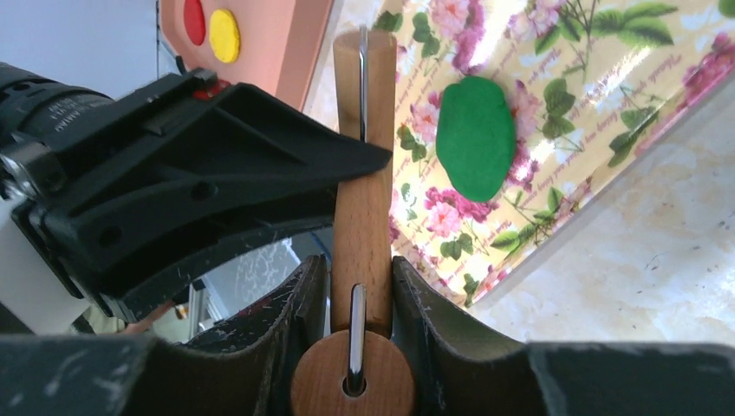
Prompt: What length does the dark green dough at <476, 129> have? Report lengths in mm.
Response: 91 millimetres

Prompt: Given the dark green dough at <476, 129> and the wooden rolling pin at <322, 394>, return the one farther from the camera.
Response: the dark green dough

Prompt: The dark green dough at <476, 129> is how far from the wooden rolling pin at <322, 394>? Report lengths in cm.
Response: 22.7 centimetres

